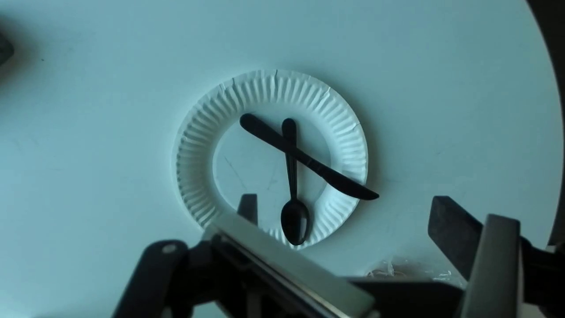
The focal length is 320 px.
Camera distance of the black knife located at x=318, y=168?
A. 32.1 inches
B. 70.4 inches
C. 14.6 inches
C
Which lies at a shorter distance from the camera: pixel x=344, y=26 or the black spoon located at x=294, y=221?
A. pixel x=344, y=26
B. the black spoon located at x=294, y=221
A
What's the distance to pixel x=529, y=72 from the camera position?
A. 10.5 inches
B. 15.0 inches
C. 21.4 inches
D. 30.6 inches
B
